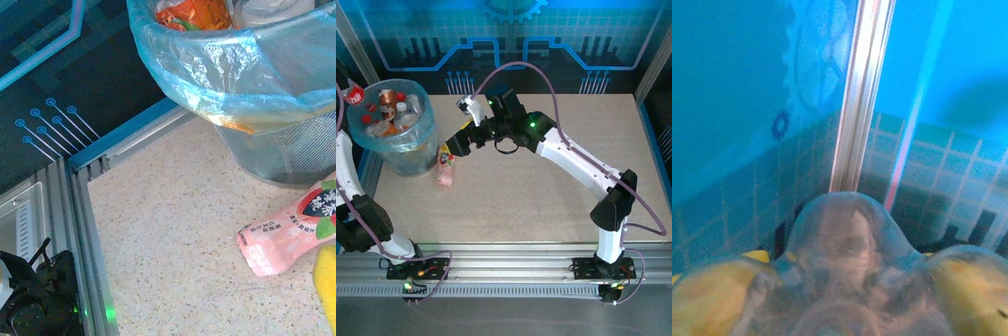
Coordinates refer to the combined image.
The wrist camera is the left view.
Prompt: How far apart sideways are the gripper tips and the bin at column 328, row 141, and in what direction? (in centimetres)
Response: Maybe 18.3 cm to the right.

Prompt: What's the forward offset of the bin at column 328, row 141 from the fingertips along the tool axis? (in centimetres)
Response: Looks like 23.0 cm.

